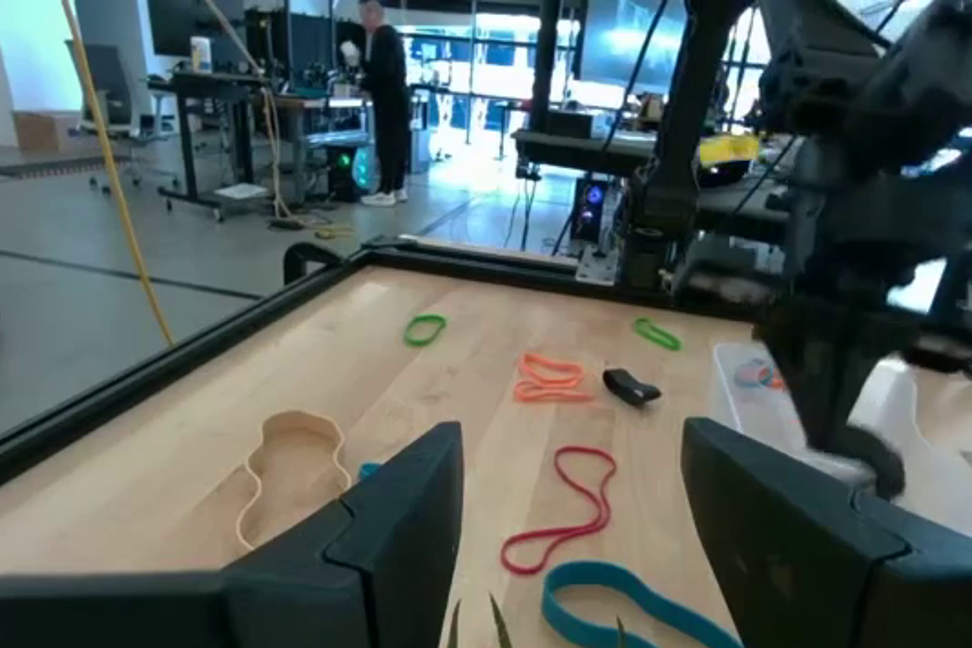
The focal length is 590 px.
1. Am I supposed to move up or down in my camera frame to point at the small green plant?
down
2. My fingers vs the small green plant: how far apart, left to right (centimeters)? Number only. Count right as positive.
-2
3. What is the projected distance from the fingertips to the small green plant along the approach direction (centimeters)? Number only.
13
